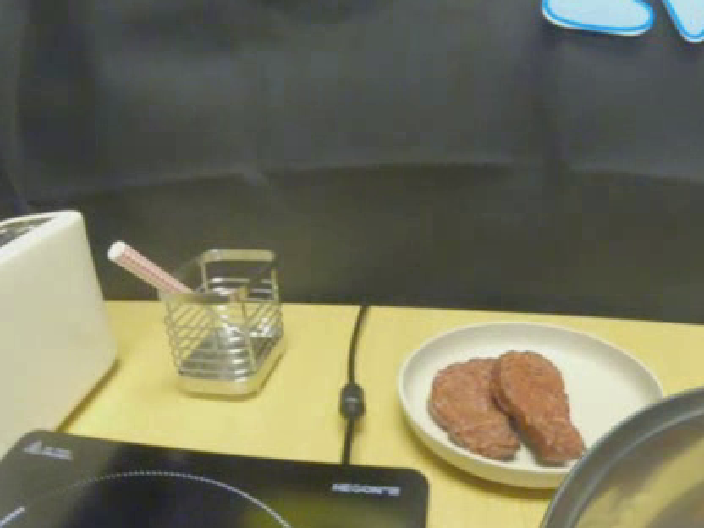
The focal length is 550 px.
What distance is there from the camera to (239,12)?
0.544 meters

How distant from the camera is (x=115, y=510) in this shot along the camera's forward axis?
0.268m

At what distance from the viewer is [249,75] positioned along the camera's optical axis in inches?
22.44

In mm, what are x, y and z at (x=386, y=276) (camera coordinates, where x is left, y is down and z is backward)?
(-40, 17, -637)

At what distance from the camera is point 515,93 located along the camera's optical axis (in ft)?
1.744

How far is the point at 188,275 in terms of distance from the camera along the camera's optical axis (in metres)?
0.513

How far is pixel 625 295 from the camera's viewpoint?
22.95 inches

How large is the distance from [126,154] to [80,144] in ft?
0.250

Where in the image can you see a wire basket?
[225,319]

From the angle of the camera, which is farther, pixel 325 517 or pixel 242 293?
pixel 242 293

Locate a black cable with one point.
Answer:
(351, 390)

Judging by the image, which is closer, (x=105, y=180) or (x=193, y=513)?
(x=193, y=513)

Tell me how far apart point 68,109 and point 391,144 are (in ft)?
1.388

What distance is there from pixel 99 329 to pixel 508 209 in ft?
1.489

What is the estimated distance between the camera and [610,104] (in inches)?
20.31

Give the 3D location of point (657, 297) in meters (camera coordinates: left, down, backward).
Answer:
(-0.363, 0.033, -0.574)

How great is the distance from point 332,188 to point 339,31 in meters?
0.203

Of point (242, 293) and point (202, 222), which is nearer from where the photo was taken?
point (242, 293)

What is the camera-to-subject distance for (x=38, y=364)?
404mm
